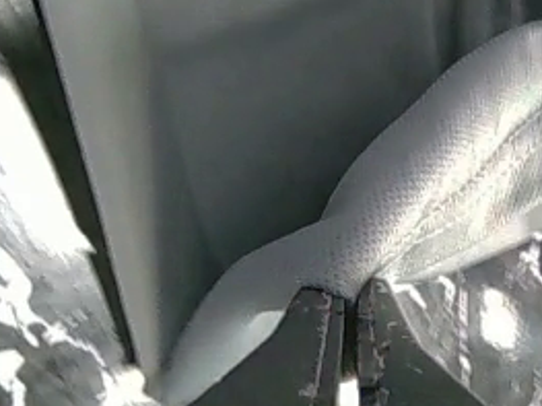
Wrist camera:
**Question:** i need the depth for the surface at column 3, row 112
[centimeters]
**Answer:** 19.3 cm

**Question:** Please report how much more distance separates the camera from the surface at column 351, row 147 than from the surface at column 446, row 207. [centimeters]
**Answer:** 9.4 cm

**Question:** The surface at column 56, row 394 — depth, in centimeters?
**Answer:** 23.3 cm

